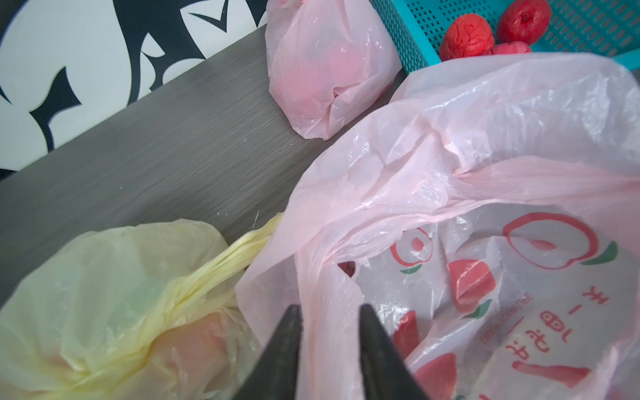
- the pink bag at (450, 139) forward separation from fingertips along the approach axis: 80 mm
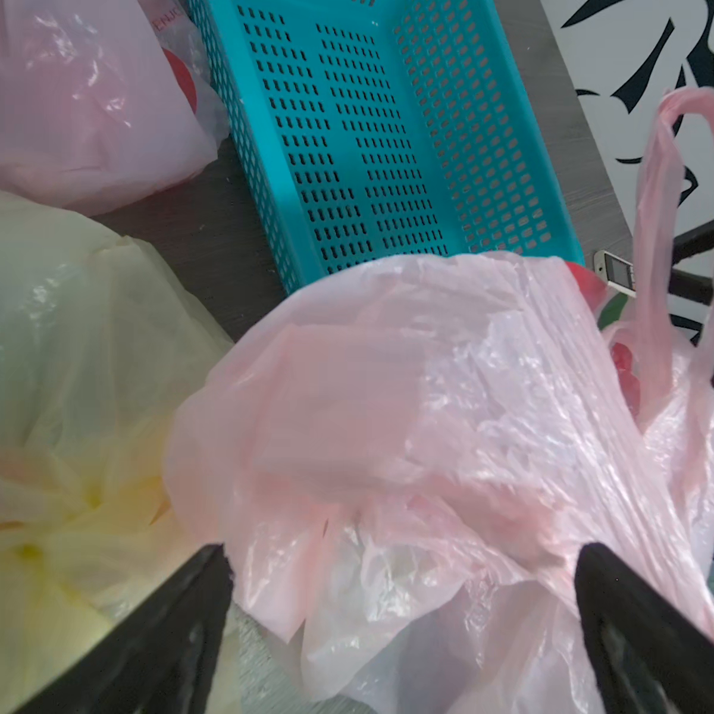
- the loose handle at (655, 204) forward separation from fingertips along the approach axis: 118 mm
